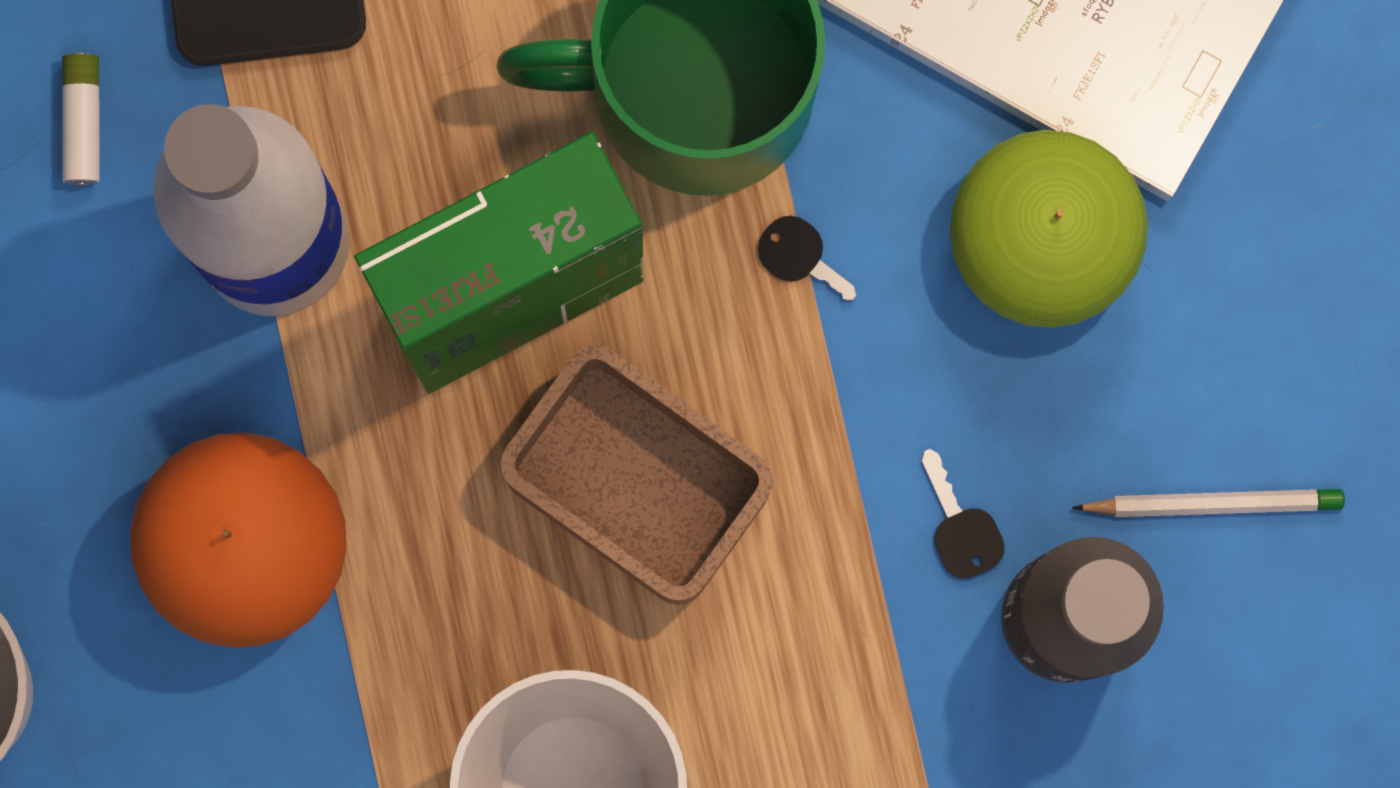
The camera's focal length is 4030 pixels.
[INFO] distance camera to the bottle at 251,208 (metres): 1.40
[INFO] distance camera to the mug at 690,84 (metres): 1.58
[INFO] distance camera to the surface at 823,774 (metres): 1.56
